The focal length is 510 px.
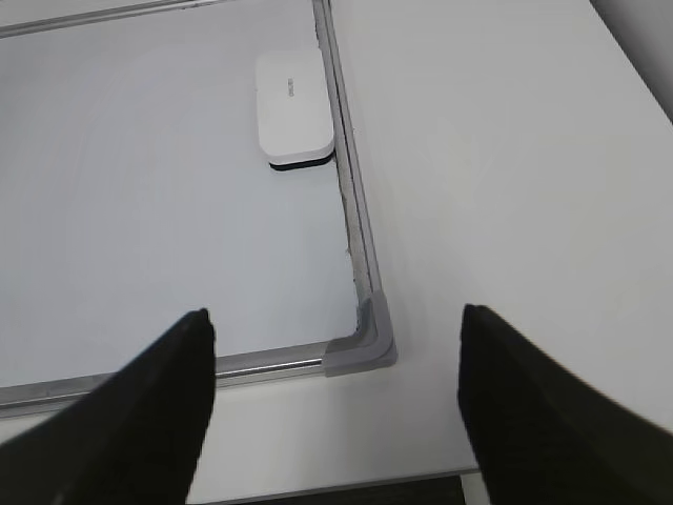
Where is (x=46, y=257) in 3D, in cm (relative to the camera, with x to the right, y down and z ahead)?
(-23.1, 1.9, 41.2)

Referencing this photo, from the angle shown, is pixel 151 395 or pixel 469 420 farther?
pixel 469 420

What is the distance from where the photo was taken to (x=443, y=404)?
0.321m

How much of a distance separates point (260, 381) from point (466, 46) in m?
0.372

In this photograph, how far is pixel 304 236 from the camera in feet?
1.305

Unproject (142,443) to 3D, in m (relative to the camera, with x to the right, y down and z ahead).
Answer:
(-0.030, 0.032, 0.080)

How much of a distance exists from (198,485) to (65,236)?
0.759ft

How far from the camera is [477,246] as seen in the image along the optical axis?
38.1cm

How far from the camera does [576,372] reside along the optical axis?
32.3cm

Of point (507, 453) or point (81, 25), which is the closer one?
point (507, 453)

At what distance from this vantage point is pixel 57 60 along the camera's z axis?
56.0cm

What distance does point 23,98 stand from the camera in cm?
52.8

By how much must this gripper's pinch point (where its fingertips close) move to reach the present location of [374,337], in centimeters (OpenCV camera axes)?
(2.5, 4.3, 21.8)

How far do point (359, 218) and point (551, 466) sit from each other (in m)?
0.329

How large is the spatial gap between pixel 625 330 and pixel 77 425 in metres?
0.344

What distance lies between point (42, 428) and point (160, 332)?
30.5 cm

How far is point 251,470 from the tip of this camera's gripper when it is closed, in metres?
0.229

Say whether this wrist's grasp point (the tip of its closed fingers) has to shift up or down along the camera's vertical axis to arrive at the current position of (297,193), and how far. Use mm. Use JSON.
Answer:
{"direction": "up", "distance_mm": 59}

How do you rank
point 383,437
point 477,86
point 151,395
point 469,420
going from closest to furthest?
point 151,395
point 469,420
point 383,437
point 477,86

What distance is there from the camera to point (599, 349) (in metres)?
0.330

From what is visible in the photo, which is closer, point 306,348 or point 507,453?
point 507,453

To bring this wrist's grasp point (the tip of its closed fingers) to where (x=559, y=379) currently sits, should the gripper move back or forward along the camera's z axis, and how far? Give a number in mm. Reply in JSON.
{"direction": "back", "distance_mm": 35}

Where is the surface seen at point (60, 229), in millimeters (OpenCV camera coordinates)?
(-228, -3, 426)

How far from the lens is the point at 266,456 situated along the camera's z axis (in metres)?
0.315

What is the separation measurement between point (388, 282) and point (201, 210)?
6.52 inches

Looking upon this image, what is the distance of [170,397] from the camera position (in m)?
0.092

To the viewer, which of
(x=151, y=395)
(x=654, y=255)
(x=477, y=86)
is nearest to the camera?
(x=151, y=395)
